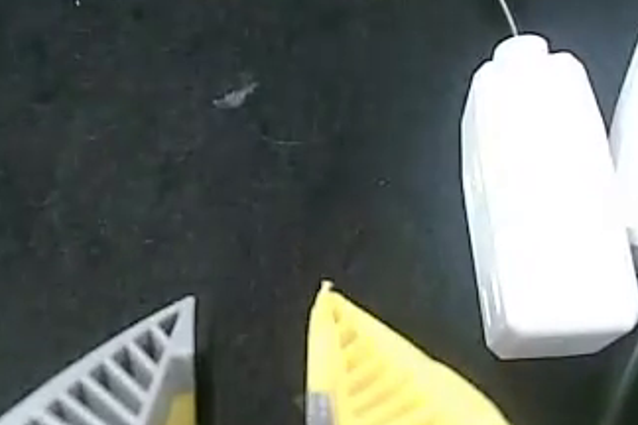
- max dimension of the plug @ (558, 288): 5.3 cm
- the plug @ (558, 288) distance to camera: 13.5 cm
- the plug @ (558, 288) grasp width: 2.4 cm
